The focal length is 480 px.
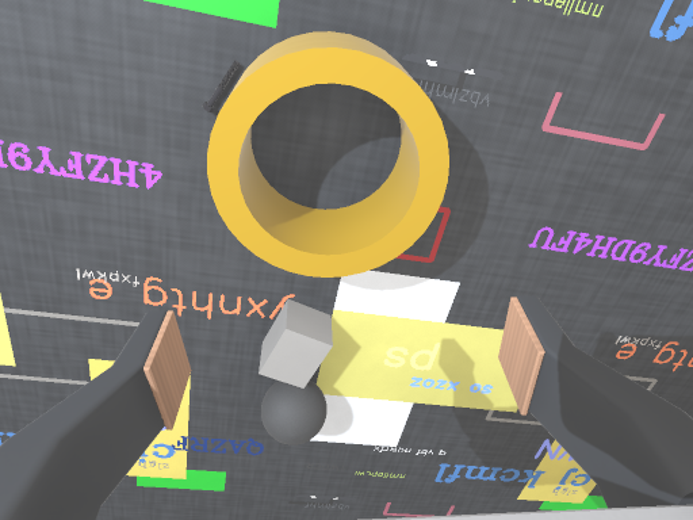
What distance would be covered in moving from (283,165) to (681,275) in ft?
0.841

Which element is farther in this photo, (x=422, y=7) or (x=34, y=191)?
(x=34, y=191)

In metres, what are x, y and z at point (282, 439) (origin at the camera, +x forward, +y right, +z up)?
(0.297, -0.040, -0.111)

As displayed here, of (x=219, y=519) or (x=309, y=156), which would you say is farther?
(x=219, y=519)

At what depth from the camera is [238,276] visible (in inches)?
11.07

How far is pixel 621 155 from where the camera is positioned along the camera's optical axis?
25.6cm

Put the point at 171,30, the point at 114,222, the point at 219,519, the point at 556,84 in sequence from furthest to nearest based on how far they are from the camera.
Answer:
the point at 219,519 > the point at 114,222 > the point at 556,84 > the point at 171,30

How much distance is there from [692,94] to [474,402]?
0.233 m

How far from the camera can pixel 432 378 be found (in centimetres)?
33.6

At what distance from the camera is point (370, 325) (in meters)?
0.307

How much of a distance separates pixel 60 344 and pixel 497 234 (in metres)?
0.276

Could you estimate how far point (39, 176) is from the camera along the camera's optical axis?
242 mm

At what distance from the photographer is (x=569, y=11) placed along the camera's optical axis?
21.7 cm

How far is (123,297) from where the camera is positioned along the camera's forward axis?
28.4cm

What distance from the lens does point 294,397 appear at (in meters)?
0.296

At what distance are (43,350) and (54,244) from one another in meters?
0.081

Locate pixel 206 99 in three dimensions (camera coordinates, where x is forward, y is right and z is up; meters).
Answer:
(0.227, -0.067, 0.076)
